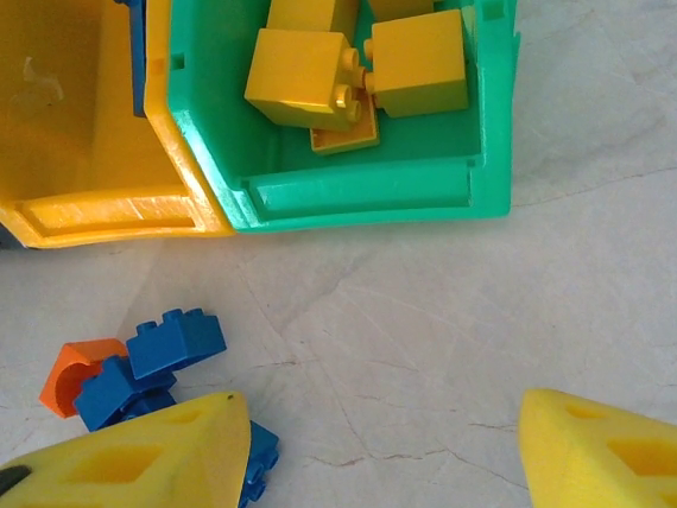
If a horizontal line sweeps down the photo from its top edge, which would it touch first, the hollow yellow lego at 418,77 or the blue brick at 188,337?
the hollow yellow lego

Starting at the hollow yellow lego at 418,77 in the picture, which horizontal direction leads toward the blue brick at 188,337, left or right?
left

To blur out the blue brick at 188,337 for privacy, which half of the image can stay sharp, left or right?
right

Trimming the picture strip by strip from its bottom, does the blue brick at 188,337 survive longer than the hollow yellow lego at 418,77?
no

